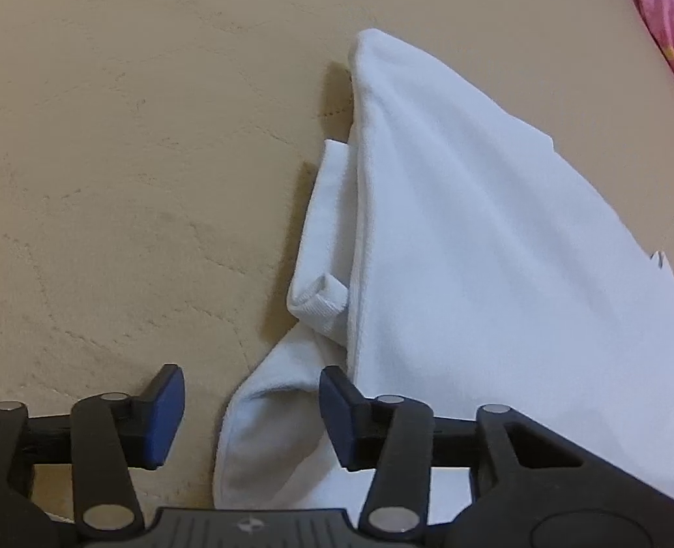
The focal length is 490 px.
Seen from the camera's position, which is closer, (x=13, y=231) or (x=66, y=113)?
(x=13, y=231)

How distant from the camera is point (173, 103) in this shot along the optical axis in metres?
0.226

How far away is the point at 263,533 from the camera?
61 mm

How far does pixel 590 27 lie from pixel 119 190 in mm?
758

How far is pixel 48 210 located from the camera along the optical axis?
17.9 centimetres

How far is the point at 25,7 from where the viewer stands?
0.655 feet

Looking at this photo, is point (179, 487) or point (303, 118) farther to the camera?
point (303, 118)

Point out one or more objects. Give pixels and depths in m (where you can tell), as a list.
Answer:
- white garment [484,254]
- tan mattress [41,117]: 0.189 m
- sleeve [321,241]: 0.202 m

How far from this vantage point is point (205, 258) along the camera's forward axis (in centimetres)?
20.9

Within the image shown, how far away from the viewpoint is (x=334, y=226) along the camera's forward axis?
0.206 metres

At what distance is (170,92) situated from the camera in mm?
228

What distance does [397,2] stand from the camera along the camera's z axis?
36.0 centimetres

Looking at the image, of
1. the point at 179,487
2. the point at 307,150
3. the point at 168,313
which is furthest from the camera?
the point at 307,150

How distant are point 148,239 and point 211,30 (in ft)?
0.461

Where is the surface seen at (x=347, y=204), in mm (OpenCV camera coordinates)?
(5, -30, 212)

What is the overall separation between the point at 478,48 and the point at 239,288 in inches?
12.78

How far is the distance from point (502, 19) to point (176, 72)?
14.97 inches

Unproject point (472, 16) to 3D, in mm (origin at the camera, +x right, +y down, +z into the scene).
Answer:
(141, -244, 415)
